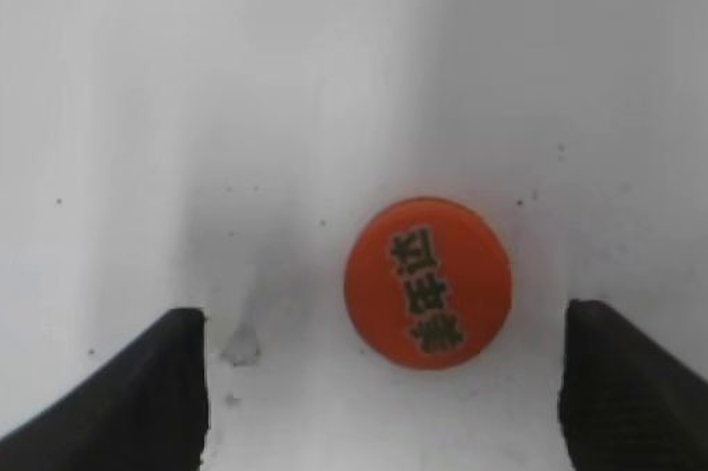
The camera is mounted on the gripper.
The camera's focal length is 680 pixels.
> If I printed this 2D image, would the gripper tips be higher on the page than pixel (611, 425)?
Yes.
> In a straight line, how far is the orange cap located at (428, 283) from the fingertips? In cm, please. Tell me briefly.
Straight-line range from the fingertips to the orange cap located at (428, 283): 2.0 centimeters.
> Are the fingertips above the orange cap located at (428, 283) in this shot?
No.
